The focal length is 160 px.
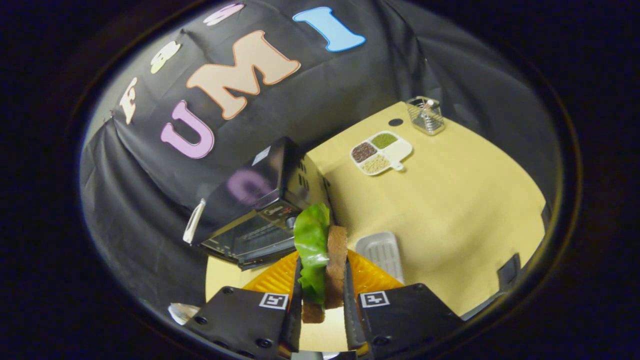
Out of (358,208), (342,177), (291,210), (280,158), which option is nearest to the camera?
(291,210)

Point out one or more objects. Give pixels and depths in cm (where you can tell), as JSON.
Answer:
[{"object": "small white ribbed tray", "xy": [383, 252], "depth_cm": 26.5}, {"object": "orange ribbed mat", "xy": [370, 275], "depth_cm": 8.8}, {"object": "black toaster oven", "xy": [255, 204], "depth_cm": 22.3}, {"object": "clear holder", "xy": [424, 115]}, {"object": "tan table", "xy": [449, 200], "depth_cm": 26.0}]

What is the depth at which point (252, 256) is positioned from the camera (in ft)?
1.212

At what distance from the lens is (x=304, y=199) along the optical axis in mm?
260

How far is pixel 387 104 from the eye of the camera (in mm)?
562

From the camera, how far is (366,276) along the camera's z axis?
0.289 feet

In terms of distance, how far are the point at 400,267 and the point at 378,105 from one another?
64.2 cm

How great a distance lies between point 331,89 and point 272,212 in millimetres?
539

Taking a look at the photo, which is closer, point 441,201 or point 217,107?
point 441,201

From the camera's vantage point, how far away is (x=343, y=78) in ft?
1.534

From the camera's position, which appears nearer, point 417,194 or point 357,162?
point 417,194

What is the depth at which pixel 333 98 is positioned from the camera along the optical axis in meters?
0.530

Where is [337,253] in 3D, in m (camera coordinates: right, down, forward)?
(0.010, 0.055, 0.108)

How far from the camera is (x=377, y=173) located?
38.7cm

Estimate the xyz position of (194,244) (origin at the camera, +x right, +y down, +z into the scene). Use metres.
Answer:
(-0.301, 0.154, 0.268)

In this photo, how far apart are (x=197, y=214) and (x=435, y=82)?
1206mm

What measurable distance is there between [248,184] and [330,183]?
230 millimetres

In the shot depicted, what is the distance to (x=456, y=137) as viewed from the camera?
1.035 feet
